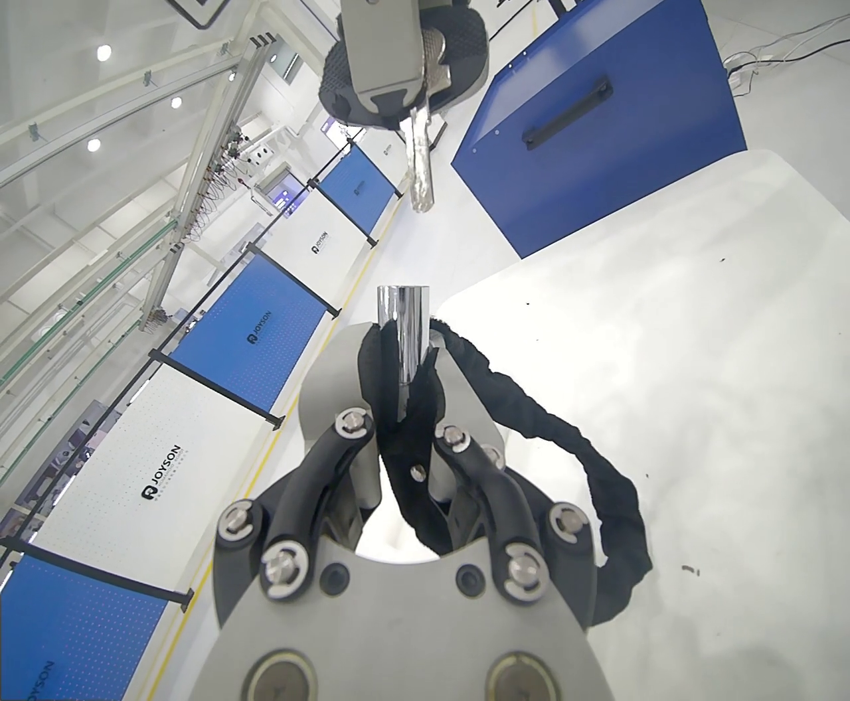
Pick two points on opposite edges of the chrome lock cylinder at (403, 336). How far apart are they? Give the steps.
Real span ≈ 4.8 cm
Edges: (403, 285), (403, 416)
Span in the image = 416 − 285 = 131 px
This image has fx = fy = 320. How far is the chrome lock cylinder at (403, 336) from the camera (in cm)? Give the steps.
Depth = focal length × real span ÷ span in the image = 320 × 4.8 ÷ 131 = 11.7 cm
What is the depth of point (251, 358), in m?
3.051
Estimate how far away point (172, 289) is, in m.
4.840
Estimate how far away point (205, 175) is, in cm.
474.7
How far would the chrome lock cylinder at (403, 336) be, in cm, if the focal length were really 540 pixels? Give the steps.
Depth = focal length × real span ÷ span in the image = 540 × 4.8 ÷ 131 = 19.8 cm
